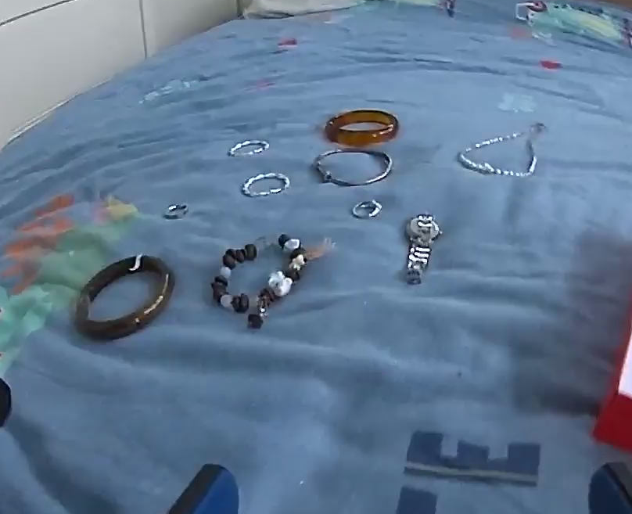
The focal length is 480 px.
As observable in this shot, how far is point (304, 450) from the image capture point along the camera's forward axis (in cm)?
23.5

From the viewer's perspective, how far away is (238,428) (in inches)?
9.72

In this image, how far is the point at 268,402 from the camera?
257 mm

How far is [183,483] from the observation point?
213mm

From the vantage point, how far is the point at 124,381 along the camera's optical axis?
27.4cm

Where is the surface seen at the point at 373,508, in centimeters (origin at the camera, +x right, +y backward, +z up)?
(2.4, -20.4, -11.8)

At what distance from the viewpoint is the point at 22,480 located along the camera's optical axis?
0.685 ft

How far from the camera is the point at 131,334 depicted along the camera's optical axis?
30.2 cm

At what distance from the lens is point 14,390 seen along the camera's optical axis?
26.9 cm

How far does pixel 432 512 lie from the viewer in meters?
0.199
